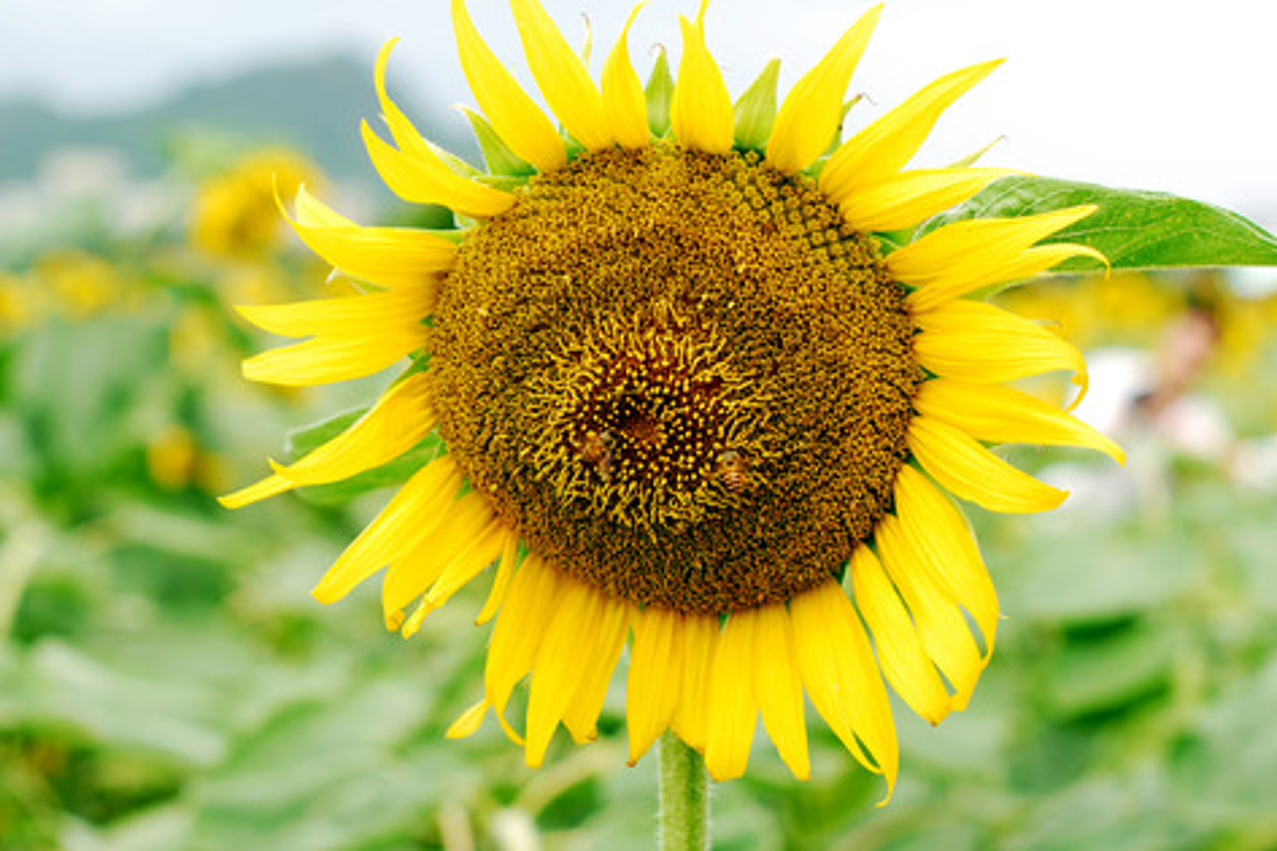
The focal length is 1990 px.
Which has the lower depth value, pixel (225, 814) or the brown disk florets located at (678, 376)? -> The brown disk florets located at (678, 376).
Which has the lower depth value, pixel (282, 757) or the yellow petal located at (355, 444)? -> The yellow petal located at (355, 444).
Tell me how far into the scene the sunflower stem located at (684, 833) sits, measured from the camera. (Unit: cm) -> 54.2 cm.
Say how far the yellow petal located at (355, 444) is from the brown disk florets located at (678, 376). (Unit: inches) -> 3.7 in.
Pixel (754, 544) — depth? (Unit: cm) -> 57.0 cm.
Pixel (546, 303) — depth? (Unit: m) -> 0.562 m.
